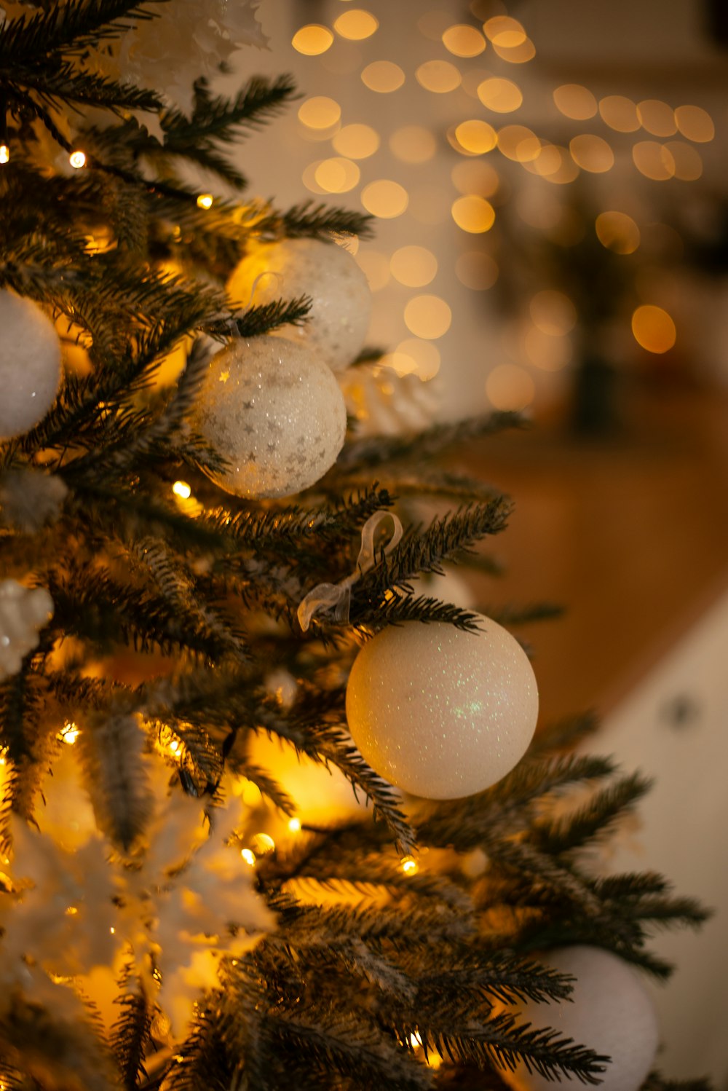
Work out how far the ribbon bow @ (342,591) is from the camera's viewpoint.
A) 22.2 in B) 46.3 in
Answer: A
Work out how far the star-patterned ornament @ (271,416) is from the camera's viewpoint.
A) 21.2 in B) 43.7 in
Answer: A
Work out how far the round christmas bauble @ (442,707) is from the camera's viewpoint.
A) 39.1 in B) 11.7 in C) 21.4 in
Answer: C
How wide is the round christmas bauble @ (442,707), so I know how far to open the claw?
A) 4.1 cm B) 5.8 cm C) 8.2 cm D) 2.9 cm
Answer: C
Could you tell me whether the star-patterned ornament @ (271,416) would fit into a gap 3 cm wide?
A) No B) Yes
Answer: A
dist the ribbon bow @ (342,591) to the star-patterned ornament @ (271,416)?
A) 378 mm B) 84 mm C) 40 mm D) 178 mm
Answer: B
